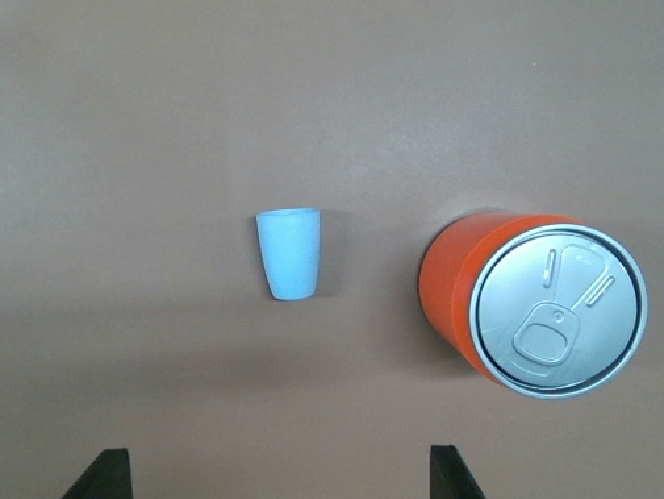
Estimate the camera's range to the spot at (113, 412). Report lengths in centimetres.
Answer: Roughly 68.6 cm.
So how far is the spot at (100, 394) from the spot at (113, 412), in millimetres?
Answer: Roughly 31 mm.
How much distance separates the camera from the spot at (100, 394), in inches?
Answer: Roughly 26.9 in.
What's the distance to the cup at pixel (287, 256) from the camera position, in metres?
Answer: Roughly 0.610 m.
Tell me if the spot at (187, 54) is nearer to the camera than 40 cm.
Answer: No.
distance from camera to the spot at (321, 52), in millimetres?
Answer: Roughly 651 mm.
